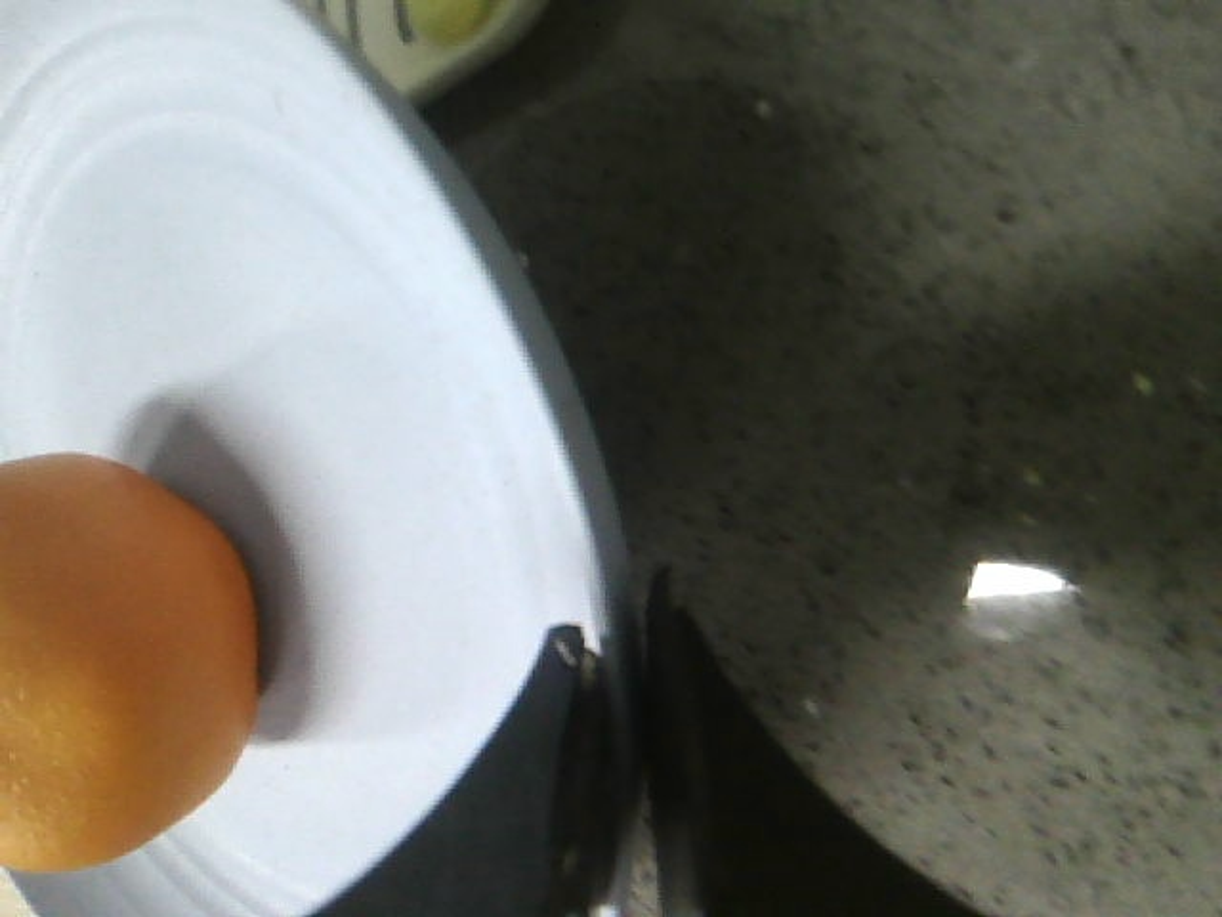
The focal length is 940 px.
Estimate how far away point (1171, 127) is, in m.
0.14
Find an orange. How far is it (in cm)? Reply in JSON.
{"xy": [128, 686], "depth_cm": 14.9}
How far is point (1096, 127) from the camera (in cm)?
14.6
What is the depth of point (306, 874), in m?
0.18
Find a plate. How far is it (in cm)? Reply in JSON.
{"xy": [264, 306], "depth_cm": 15.9}
